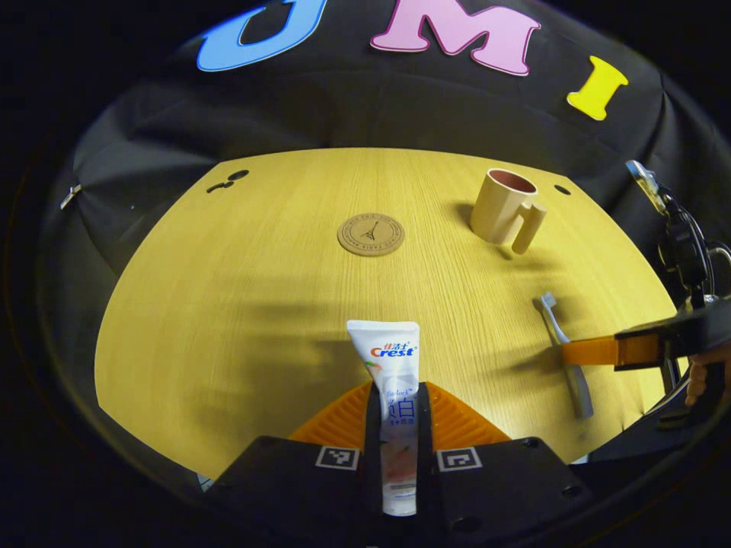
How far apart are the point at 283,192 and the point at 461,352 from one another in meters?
0.407

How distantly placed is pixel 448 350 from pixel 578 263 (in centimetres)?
30.6

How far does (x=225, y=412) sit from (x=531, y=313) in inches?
14.59

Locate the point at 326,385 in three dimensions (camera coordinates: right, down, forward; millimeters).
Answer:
(-40, 116, 202)

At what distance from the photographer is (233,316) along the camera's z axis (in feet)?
0.815

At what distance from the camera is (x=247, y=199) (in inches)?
15.87

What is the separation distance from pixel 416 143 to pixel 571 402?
665 millimetres

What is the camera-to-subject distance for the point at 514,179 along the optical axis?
28.9 centimetres

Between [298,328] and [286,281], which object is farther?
[286,281]

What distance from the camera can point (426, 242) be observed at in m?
0.324

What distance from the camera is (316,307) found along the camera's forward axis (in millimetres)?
258

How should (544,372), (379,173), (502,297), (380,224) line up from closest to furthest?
1. (544,372)
2. (502,297)
3. (380,224)
4. (379,173)

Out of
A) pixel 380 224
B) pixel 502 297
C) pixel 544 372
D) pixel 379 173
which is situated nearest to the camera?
pixel 544 372

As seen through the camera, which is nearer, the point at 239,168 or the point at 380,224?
the point at 380,224

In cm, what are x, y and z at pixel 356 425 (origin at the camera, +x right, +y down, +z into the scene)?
(-0.7, 7.6, 8.8)

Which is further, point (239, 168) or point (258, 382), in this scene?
point (239, 168)

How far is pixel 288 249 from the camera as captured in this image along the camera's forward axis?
316mm

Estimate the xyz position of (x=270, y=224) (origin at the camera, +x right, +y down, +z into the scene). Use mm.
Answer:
(-149, -87, 352)

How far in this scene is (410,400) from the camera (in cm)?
11.5

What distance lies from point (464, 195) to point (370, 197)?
177 mm

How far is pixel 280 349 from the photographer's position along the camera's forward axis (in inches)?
8.87

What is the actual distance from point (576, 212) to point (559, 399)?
495 mm

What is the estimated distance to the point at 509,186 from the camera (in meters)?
0.299
